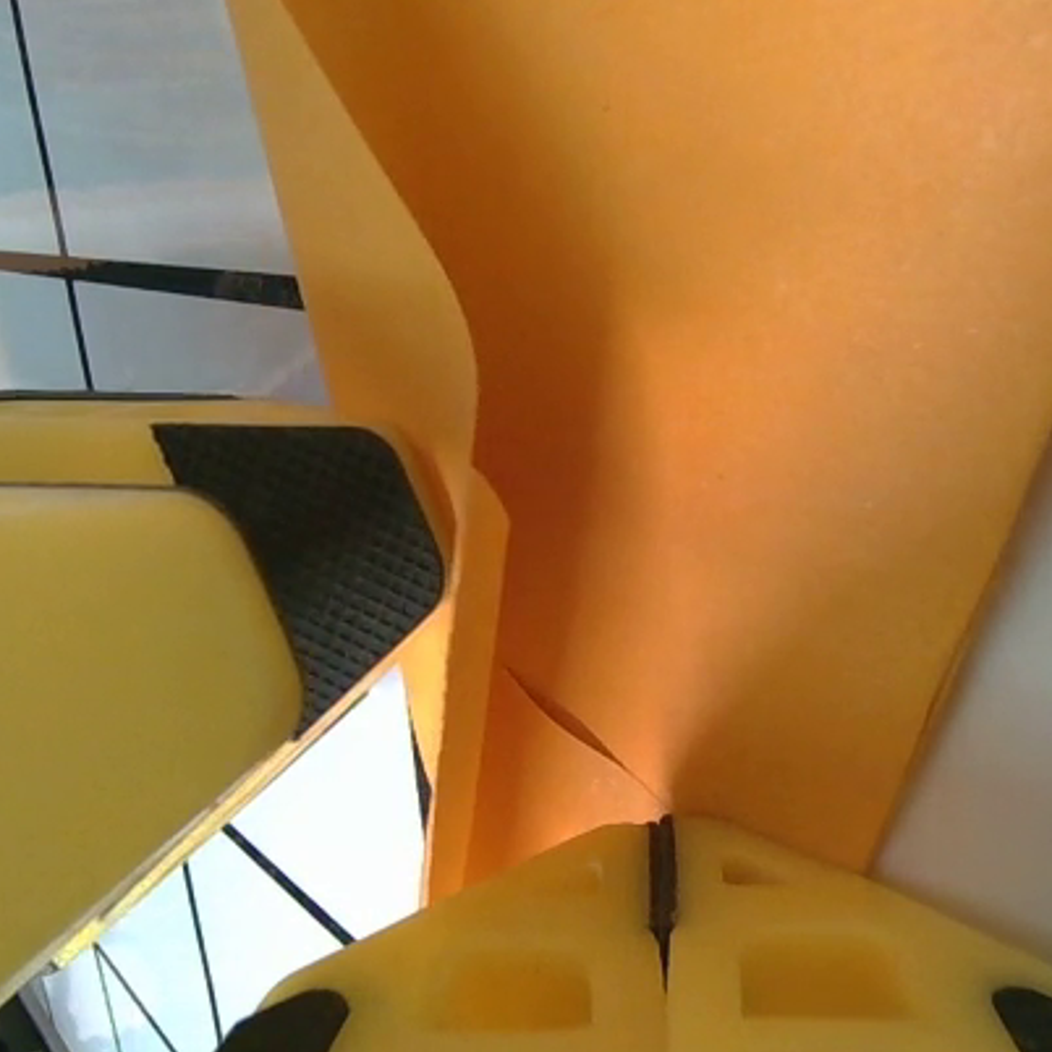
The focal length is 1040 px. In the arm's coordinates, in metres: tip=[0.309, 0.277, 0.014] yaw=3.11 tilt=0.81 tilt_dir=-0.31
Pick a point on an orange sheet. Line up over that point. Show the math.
Orange sheet: pixel (802, 333)
Spot straight below the gripper: (693, 864)
Error right in the picture ~ 0.016 m
Error up in the picture ~ 0.051 m
Picture right, in the arm's axes = (cos(yaw), sin(yaw)) = (cos(3.11), sin(3.11)) = (-1.000, 0.032)
Picture up, in the arm's axes = (-sin(yaw), cos(yaw)) = (-0.032, -1.000)
Move = error right * picture right + error up * picture up = 0.016 * (-1.000, 0.032) + 0.051 * (-0.032, -1.000) = (-0.018, -0.050) m
Target = tip + move = (0.309, 0.277) + (-0.018, -0.050) = (0.291, 0.227) m
Length of the move = sqrt((-0.018)**2 + (-0.050)**2) = 0.053 m
Already lined up (within 0.02 m)? 0.053 >= 0.02, so no
